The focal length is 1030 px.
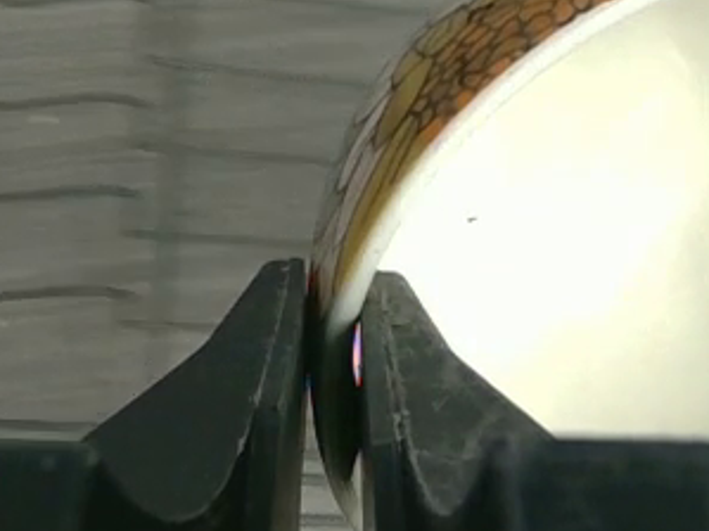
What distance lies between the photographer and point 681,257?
0.647 ft

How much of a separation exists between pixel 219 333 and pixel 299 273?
1.07 inches

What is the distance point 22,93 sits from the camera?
0.360m

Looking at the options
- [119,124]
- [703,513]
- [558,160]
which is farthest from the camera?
[119,124]

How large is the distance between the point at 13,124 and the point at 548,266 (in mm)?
231

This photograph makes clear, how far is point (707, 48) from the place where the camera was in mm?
174

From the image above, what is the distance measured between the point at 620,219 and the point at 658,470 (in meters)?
0.168

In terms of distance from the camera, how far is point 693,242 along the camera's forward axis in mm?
196

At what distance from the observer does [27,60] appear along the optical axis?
0.361 meters

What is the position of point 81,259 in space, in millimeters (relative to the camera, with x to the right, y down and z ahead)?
(-96, -3, 361)

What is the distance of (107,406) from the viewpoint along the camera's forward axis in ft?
1.180

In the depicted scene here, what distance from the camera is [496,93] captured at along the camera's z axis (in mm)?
118

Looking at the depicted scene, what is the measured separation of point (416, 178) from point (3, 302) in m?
0.265

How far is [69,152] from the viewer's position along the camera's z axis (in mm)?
363

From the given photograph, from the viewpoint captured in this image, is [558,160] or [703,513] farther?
[558,160]

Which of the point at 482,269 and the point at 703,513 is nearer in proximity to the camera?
the point at 703,513

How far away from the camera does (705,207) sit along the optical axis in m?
0.193

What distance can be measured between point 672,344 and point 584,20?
0.100 m

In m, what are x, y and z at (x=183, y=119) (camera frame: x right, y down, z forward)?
(-0.063, -0.054, 0.374)

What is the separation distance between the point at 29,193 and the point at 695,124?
24.6 cm

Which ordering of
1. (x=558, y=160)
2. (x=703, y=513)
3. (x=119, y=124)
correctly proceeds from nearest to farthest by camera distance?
1. (x=703, y=513)
2. (x=558, y=160)
3. (x=119, y=124)

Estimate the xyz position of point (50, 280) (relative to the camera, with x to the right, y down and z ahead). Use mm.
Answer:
(-106, 5, 358)
